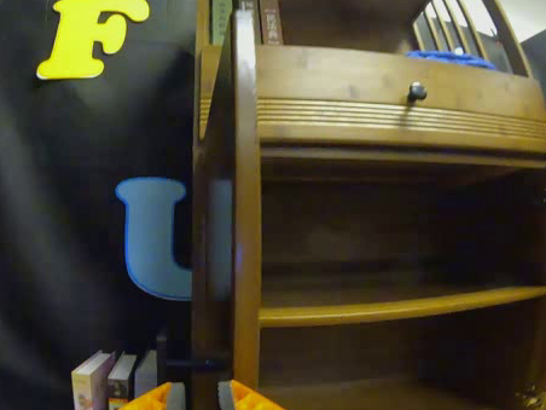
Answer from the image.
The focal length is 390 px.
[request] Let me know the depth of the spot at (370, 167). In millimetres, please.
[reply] 571 millimetres
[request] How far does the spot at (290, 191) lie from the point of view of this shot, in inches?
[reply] 33 inches
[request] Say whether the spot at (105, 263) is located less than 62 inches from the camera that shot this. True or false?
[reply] True
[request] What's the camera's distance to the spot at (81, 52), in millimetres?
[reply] 845 millimetres
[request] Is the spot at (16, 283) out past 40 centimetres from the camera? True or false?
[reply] True
